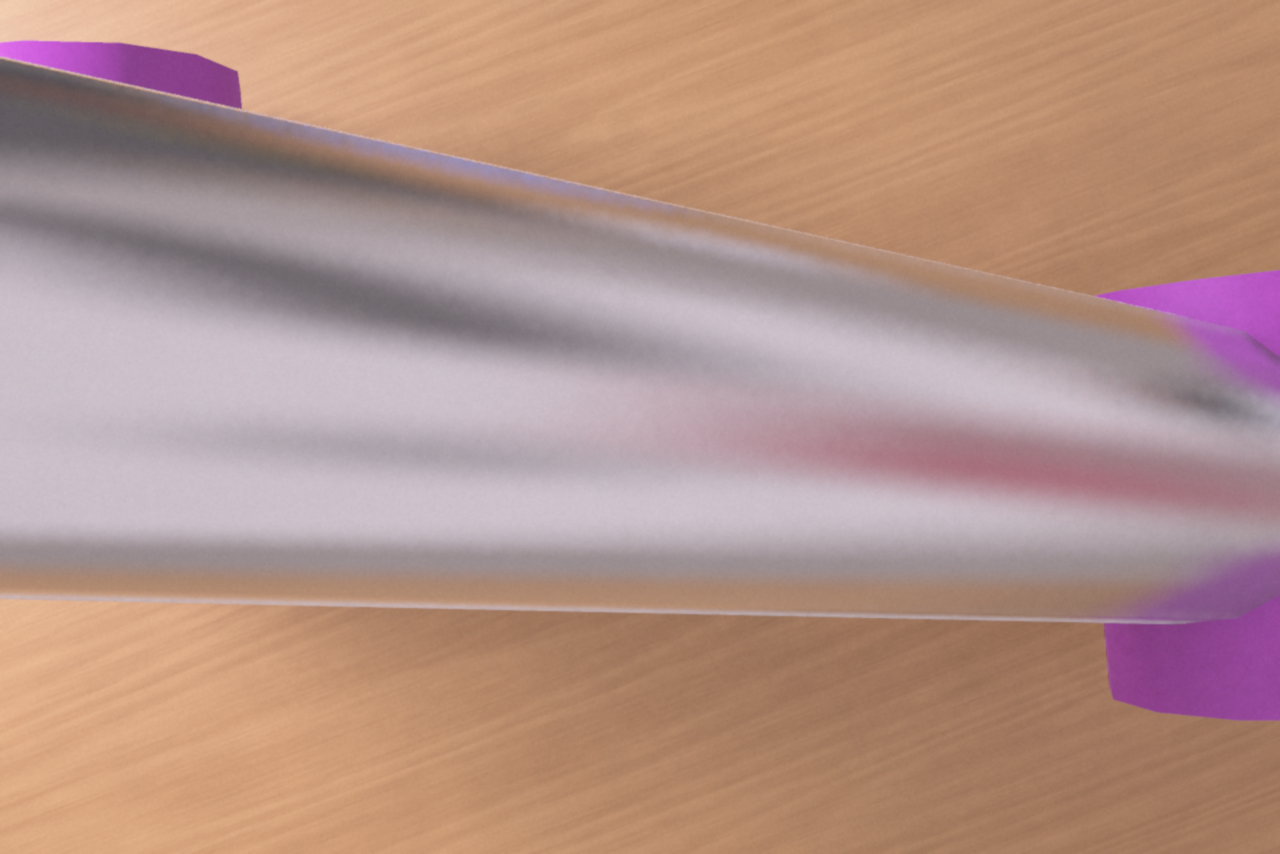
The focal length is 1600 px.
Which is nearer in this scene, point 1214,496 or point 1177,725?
point 1214,496

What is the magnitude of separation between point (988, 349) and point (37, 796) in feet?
1.12

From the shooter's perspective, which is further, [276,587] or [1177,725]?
[1177,725]

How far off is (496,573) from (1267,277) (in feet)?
0.66

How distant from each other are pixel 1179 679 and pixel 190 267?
0.849ft

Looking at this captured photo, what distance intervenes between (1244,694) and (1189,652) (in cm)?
1.5

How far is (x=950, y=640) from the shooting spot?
18.95 inches

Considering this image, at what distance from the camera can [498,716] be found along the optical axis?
481mm

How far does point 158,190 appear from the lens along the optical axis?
0.19 meters

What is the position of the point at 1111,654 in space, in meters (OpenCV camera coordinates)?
(0.114, 0.055, 0.385)

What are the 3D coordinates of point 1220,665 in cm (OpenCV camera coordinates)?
(12.8, 5.3, 35.3)

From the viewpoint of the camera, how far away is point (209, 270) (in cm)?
18.7

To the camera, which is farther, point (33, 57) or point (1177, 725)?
point (1177, 725)

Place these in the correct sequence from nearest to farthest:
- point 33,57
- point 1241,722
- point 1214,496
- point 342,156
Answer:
1. point 342,156
2. point 1214,496
3. point 33,57
4. point 1241,722

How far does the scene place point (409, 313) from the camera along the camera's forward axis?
203mm

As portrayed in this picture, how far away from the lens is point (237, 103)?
0.39 m

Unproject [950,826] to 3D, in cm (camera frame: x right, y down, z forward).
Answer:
(9.4, 12.0, 48.1)

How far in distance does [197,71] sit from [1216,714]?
0.896 feet

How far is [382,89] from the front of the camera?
48.2 centimetres

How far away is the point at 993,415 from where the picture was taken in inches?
10.66

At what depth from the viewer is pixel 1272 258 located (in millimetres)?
481

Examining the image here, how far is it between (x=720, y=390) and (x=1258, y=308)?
166mm

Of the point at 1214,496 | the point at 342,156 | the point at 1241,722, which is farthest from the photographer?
the point at 1241,722
